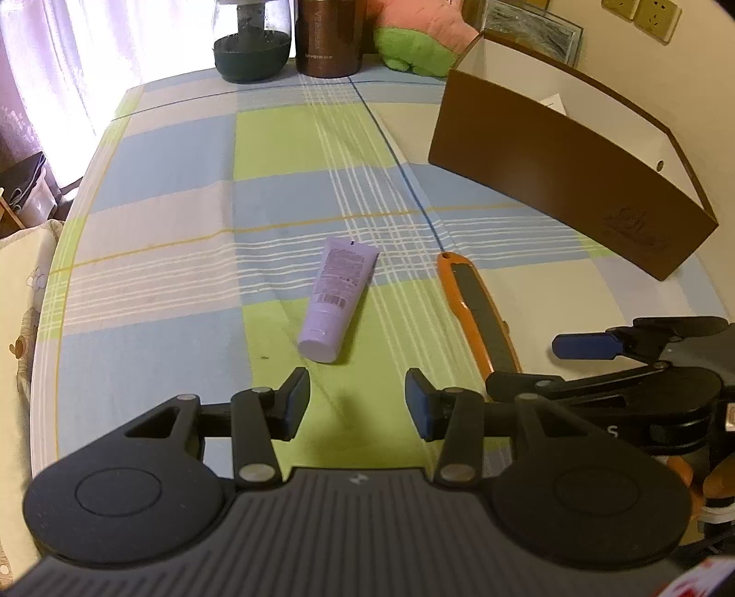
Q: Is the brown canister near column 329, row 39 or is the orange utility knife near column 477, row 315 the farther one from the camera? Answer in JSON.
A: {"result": "brown canister"}
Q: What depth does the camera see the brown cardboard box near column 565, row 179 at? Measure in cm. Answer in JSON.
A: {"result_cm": 28.9}
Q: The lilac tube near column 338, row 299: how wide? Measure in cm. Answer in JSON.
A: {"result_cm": 3.3}
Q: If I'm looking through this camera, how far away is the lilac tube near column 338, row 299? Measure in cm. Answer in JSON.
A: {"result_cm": 23.2}
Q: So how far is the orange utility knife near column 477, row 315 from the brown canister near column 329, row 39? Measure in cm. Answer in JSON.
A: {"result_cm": 44.7}
